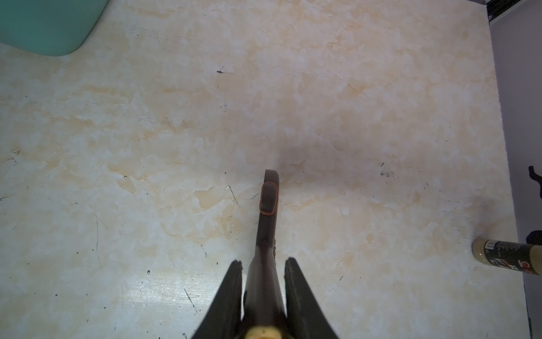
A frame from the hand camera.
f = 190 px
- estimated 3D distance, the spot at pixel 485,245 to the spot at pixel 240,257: 395 mm
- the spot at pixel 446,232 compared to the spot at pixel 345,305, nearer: the spot at pixel 345,305
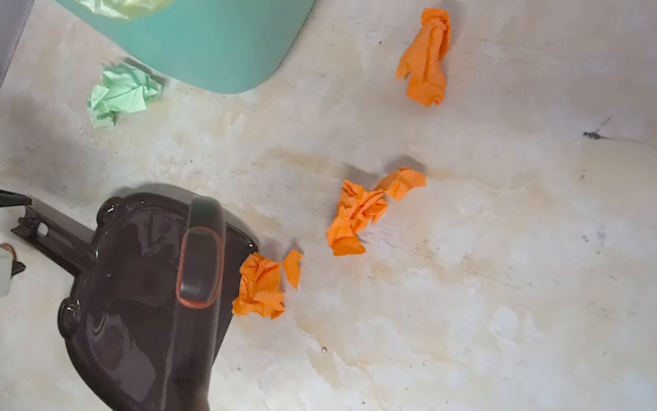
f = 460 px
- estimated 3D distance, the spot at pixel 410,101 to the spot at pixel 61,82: 346 mm
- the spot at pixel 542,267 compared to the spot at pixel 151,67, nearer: the spot at pixel 542,267
